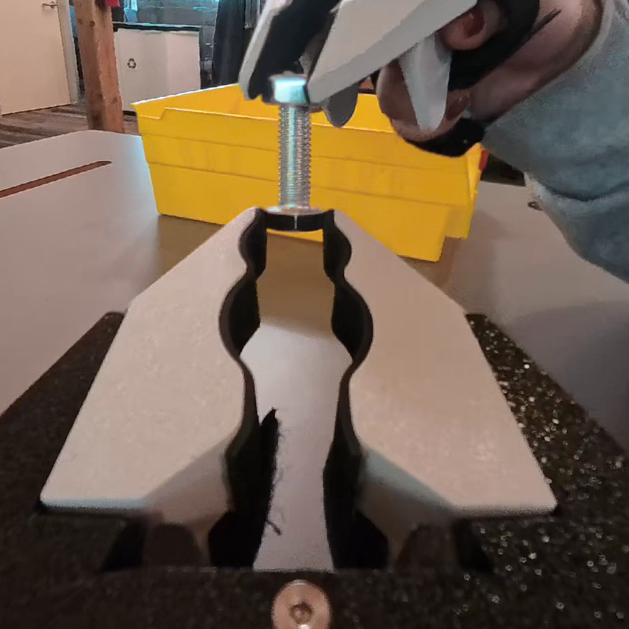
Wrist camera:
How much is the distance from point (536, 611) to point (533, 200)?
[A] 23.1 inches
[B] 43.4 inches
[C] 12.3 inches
[A] 23.1 inches
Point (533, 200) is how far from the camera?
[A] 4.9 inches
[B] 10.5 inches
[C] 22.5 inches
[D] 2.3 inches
[C] 22.5 inches
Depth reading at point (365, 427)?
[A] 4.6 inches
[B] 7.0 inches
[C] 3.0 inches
[C] 3.0 inches
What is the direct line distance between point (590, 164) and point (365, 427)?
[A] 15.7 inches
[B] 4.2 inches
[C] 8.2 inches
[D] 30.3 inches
[C] 8.2 inches
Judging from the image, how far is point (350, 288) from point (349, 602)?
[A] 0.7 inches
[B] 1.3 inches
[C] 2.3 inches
[C] 2.3 inches
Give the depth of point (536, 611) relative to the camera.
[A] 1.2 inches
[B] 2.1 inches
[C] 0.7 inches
[B] 2.1 inches
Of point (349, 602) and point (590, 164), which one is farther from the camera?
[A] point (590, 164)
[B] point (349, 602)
[A] point (590, 164)
